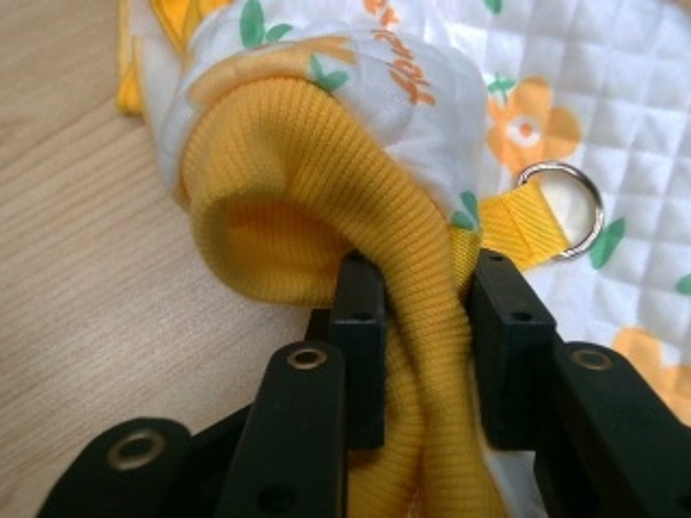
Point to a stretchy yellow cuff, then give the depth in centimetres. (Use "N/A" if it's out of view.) (350, 203), 8.1 cm
